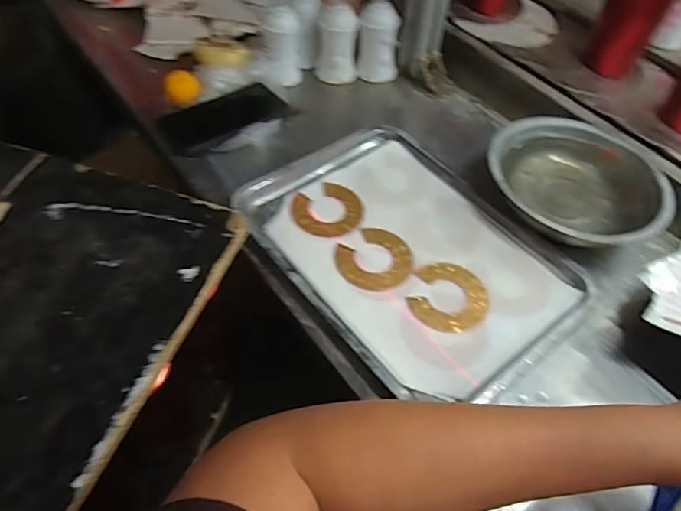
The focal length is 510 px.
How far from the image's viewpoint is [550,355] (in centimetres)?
48.8

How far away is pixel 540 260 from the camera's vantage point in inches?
21.81

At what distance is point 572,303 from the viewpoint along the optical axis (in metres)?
0.521

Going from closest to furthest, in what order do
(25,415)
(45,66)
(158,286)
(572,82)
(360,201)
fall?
(25,415)
(158,286)
(360,201)
(572,82)
(45,66)

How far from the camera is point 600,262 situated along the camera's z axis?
1.827 ft

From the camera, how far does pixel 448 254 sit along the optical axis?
22.00 inches

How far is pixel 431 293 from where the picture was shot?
0.525 metres

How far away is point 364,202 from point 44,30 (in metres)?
0.932

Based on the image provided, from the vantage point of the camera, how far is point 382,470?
264mm

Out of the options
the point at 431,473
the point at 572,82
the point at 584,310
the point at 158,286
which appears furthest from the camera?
the point at 572,82

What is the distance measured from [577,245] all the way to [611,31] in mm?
423

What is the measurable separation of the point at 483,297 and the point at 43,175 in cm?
45.5

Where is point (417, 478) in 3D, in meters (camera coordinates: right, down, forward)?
(0.040, 0.115, 0.264)

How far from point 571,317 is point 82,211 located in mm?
486

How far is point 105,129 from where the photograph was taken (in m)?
1.277

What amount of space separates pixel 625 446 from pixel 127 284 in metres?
0.371

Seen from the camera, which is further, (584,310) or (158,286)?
(584,310)

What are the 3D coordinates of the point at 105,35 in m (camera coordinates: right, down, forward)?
(-0.373, -0.348, 0.808)

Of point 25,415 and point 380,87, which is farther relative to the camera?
point 380,87

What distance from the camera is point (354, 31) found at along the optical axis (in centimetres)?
73.0

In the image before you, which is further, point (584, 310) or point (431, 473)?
point (584, 310)

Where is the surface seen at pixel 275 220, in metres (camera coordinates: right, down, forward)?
(-0.073, -0.039, 0.572)

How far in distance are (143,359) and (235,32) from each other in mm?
604
